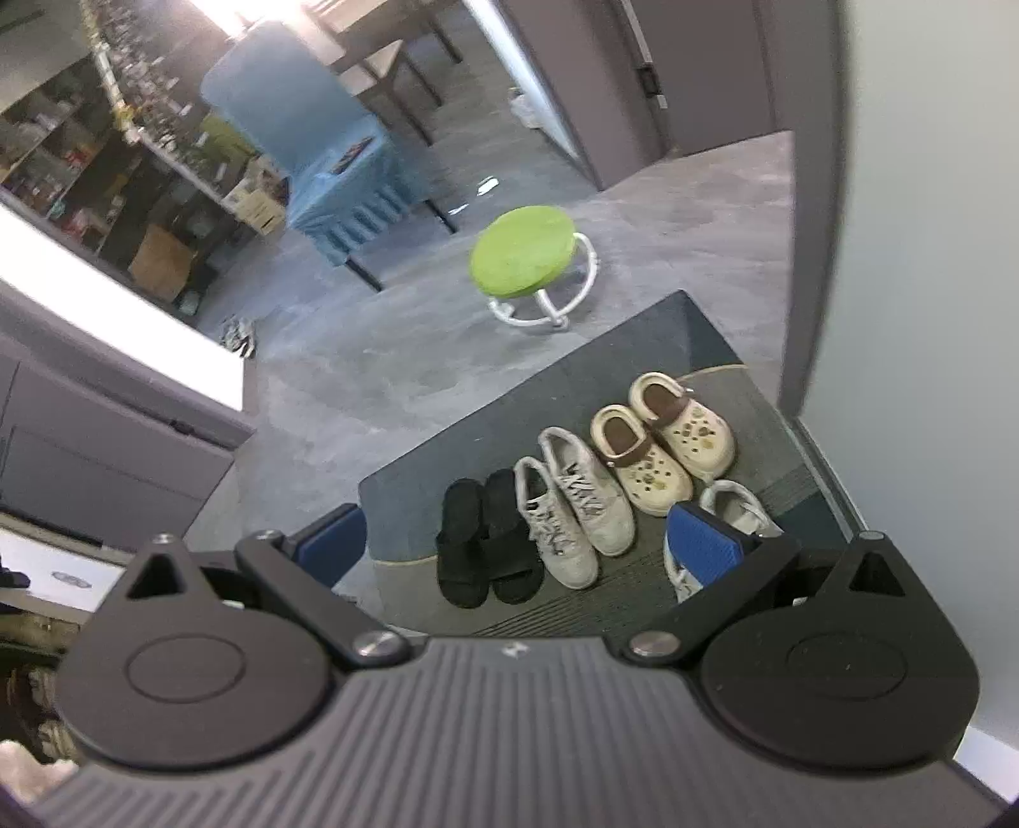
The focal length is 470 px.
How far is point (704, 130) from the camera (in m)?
1.12
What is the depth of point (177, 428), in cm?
134.6
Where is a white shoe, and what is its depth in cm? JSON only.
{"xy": [603, 510], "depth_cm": 84.8}
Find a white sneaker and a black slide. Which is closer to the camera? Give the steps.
White sneaker: pixel (567, 553), depth ≈ 83.8 cm
Black slide: pixel (462, 576), depth ≈ 94.7 cm
Depths: 83.8 < 94.7
Answer: white sneaker
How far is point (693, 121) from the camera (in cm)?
109.5
